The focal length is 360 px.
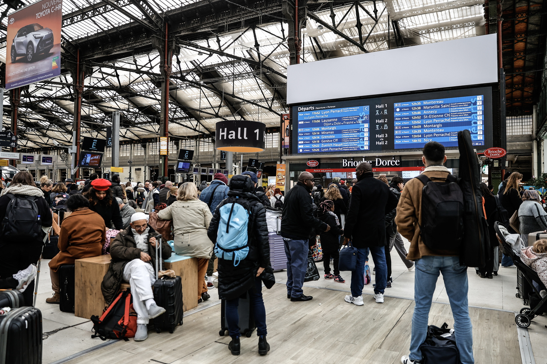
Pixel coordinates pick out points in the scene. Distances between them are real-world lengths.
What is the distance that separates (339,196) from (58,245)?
425cm

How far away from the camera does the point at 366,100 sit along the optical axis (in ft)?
36.4

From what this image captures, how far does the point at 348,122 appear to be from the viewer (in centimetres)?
1129

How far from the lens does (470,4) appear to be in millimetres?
11998

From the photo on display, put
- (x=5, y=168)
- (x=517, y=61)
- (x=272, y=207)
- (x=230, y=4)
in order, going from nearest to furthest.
(x=272, y=207), (x=5, y=168), (x=230, y=4), (x=517, y=61)

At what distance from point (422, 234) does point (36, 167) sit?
38.8m

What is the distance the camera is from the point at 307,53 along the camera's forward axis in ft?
67.4

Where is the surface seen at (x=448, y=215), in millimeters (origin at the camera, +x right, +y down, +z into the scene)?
(1214, 234, 2489)

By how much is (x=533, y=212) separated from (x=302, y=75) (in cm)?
847

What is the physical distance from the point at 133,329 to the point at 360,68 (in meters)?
10.3

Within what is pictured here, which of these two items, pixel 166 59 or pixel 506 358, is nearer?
pixel 506 358

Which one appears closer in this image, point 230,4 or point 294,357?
point 294,357

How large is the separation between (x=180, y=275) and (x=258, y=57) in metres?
19.0

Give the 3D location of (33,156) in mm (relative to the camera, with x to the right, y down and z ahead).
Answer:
(-14210, -1484, 21317)

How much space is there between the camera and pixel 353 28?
18.3 meters

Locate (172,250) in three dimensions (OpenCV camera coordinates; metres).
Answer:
(-1.39, 0.94, 4.94)

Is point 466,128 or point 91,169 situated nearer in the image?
point 466,128

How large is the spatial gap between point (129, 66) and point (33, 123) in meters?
20.4

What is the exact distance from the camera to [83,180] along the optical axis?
15461 millimetres

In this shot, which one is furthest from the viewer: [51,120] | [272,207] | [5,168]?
[51,120]

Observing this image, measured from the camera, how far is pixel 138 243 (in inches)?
153

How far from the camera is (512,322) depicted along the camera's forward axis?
3873 mm

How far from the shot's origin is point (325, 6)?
15.8 meters
